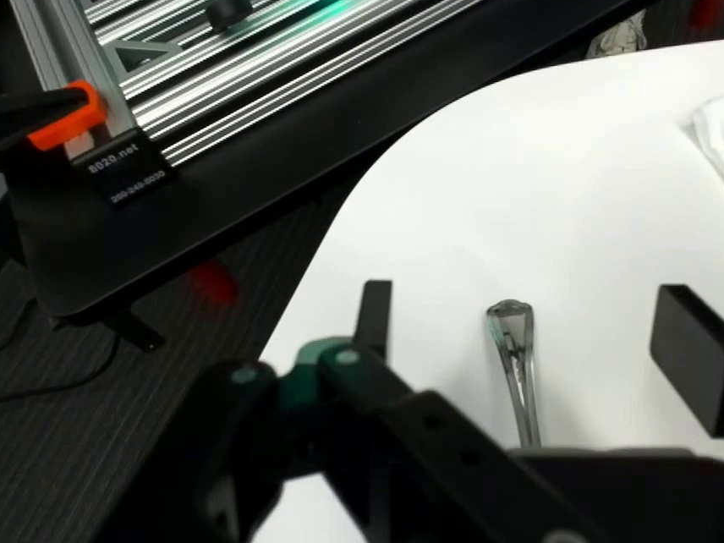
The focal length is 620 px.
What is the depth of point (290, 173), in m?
0.329
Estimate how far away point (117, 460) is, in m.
1.051
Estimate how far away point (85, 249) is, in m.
0.325
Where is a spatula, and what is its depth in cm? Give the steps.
Location: (520, 370)
Endpoints: (509, 299), (517, 428)
Apparent size = √((517 - 509)² + (428 - 299)²) = 129 px
Actual size ≈ 5.5 cm
Distance = focal length × actual size / apparent size = 620 × 5.5 / 129 = 26.4 cm
